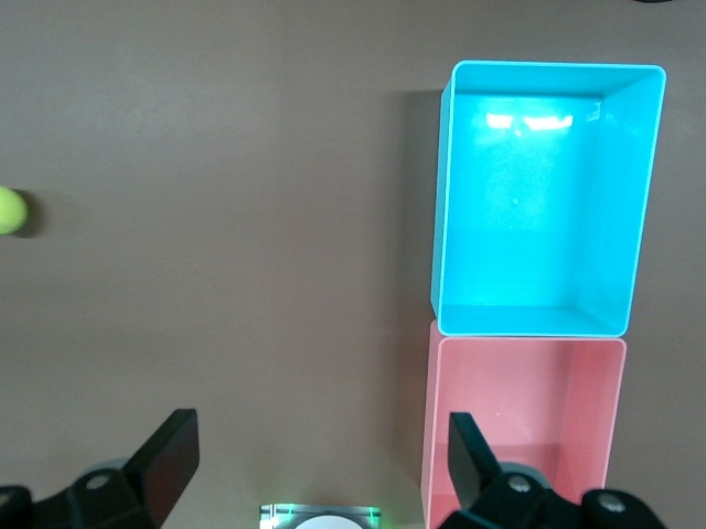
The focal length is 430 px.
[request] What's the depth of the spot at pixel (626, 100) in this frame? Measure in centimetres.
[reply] 52.3 cm
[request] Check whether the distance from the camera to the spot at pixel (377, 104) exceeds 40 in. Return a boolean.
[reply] False
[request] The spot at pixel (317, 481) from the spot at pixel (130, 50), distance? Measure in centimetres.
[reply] 67.7 cm
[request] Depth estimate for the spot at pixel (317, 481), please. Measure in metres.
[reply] 0.676 m
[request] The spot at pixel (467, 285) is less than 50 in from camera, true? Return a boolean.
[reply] True
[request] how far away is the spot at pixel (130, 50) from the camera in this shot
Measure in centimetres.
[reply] 54.9 cm
